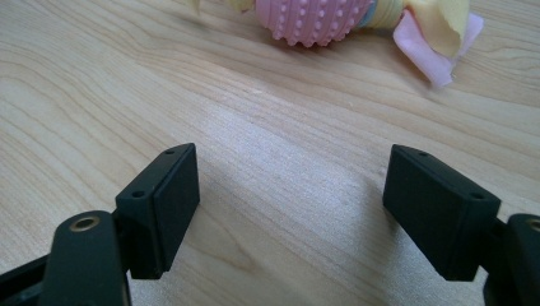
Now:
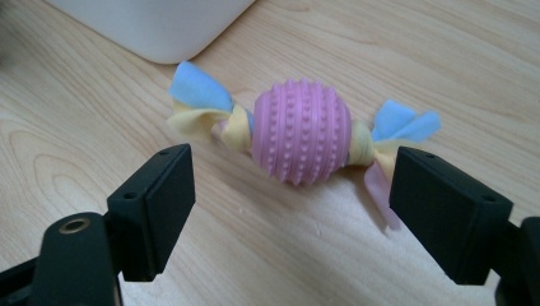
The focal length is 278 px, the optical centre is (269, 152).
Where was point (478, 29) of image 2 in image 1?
out of view
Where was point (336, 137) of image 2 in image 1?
out of view
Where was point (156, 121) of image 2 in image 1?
[127, 16]
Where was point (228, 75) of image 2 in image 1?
out of view
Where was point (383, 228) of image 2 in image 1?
[426, 94]
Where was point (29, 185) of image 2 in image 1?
out of view
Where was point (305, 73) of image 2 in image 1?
out of view
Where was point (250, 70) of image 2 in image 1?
out of view
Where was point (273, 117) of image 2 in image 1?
out of view
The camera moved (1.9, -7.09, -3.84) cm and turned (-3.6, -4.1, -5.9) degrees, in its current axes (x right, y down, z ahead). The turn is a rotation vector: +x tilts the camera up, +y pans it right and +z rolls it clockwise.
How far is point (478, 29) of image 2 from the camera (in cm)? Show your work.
In image 1: out of view, so can't triangulate
Depth by eye: about 22.6 cm
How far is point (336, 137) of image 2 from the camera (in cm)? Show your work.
In image 1: out of view, so can't triangulate
Depth by eye: about 13.5 cm
